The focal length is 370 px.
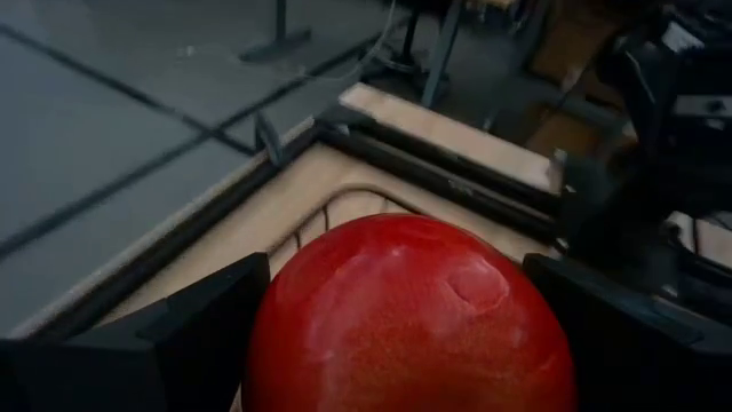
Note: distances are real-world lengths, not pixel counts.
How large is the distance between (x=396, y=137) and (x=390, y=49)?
2.273 metres

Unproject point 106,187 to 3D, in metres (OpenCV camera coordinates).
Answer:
(-1.078, -0.094, 1.510)

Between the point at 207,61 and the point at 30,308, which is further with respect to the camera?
the point at 207,61

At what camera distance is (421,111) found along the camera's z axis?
0.577 m

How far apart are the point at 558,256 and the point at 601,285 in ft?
1.144

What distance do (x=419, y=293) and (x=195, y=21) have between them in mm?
3361

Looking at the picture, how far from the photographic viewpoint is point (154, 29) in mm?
2584

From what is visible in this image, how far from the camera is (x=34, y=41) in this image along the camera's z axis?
2.192m

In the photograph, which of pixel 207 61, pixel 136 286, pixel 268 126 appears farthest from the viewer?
pixel 207 61

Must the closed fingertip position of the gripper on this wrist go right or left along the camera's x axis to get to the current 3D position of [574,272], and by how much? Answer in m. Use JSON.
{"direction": "right", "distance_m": 0.041}

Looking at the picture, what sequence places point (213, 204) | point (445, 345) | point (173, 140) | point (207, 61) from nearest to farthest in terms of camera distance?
1. point (445, 345)
2. point (213, 204)
3. point (173, 140)
4. point (207, 61)

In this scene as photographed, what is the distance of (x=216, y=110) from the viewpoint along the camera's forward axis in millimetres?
2020

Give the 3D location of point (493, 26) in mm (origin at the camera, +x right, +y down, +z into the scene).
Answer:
(1166, -1711, 3439)

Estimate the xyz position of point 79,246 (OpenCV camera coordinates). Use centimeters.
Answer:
(-102.7, 13.0, 130.1)

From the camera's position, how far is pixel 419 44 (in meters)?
2.595

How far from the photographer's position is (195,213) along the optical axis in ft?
1.118

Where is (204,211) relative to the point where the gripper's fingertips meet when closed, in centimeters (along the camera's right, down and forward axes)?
(-16.5, -1.8, 23.7)

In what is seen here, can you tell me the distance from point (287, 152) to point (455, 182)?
0.202 metres

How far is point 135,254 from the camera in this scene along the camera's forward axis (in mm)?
299

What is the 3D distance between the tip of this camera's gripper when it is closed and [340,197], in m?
0.307

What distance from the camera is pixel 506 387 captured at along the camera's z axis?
0.066 meters

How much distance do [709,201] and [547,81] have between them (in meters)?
1.849

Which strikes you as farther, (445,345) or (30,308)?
(30,308)

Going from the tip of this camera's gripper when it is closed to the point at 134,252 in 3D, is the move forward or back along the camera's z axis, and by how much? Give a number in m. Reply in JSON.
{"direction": "forward", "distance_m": 0.190}

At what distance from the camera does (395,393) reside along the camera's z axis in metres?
0.063

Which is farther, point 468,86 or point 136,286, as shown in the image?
point 468,86

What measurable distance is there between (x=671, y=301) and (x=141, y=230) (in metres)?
1.552
